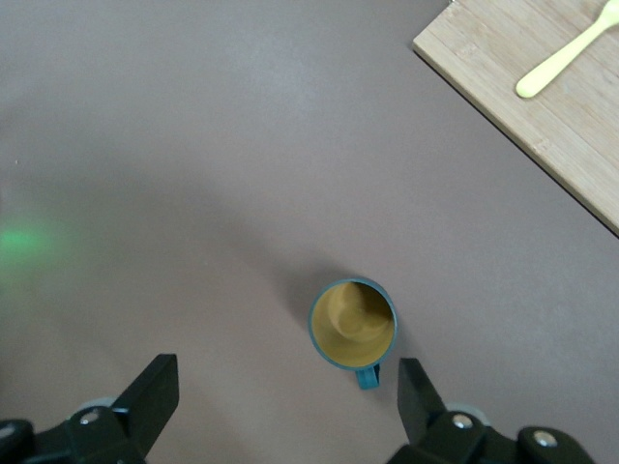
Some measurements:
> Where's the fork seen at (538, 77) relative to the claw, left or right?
Right
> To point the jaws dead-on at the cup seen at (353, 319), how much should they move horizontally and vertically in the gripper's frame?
56 millimetres right, then 55 millimetres down
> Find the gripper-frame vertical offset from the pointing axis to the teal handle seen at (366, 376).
85 millimetres down
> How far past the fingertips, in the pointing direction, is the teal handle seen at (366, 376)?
178 millimetres
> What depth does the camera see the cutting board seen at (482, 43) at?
413 millimetres
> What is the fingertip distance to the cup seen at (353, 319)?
270 millimetres
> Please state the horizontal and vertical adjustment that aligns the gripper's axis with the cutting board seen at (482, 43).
198 millimetres right, then 253 millimetres up
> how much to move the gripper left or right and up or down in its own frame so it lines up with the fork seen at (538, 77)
248 millimetres right, then 209 millimetres up
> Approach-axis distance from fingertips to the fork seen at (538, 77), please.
248 millimetres
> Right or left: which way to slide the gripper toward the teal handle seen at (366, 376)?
Right
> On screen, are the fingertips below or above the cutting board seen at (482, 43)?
Below
